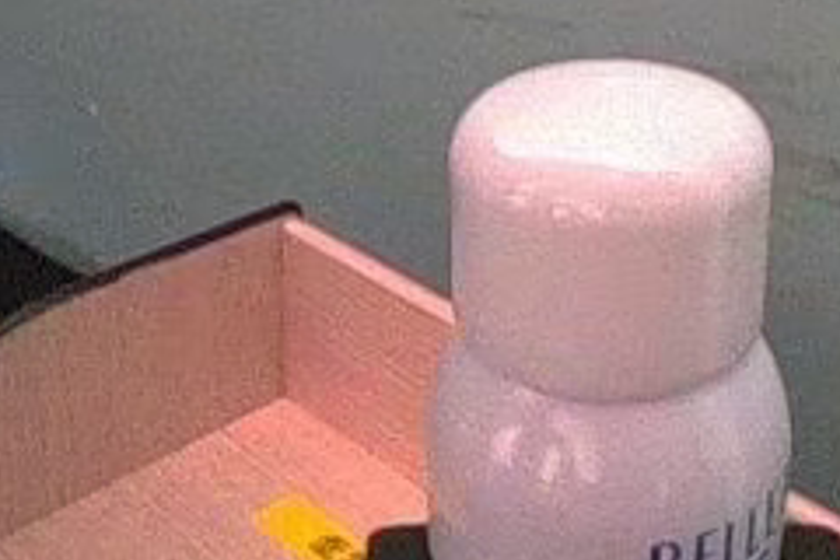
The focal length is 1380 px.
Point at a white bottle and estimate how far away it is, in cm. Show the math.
Location: (607, 407)
Edge pixels: (432, 469), (785, 469)
Apparent size = 785 - 432 = 353 px
Real size ≈ 3.6 cm
Depth = focal length × real size / apparent size = 1380 × 3.6 / 353 = 14.1 cm
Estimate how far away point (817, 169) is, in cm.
33.9
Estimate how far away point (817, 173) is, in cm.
33.9
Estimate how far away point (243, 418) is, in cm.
36.1
